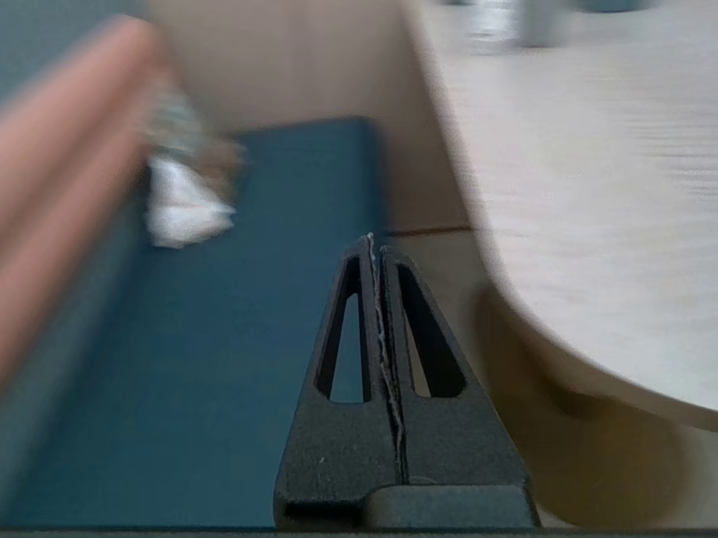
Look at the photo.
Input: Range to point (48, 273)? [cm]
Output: About 67.8 cm
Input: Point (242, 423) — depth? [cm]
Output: About 65.7 cm
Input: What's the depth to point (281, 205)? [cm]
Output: About 108.6 cm
